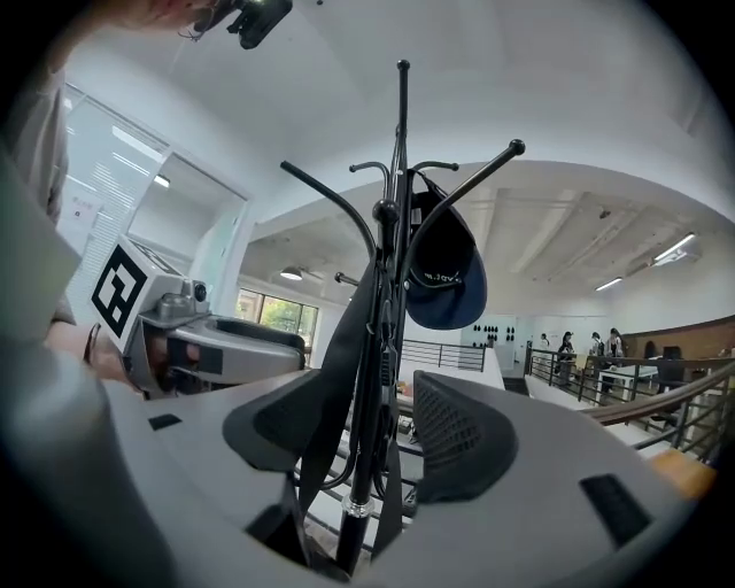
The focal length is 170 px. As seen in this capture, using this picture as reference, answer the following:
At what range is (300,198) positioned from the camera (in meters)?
1.268

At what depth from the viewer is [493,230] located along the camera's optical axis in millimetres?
2937

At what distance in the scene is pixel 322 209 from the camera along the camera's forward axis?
120.8 cm

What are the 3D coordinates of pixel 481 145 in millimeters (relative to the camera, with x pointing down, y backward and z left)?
(-783, -669, -604)

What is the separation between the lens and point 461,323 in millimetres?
240

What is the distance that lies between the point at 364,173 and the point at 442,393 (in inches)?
48.31

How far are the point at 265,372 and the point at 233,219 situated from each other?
1966 millimetres

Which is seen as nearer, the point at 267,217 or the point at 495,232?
the point at 267,217

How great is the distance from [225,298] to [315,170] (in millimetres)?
1367

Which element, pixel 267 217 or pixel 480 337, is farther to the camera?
pixel 480 337

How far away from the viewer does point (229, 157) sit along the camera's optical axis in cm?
113.7

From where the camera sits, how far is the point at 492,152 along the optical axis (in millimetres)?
631

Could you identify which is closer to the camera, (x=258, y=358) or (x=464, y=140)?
(x=258, y=358)

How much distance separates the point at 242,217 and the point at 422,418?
75.12 inches

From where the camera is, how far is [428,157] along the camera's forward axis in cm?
79.8

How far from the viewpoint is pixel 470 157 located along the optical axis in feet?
2.228

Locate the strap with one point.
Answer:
(345, 366)

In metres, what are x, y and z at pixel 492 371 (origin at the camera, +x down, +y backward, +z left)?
(1.999, -3.546, -3.040)
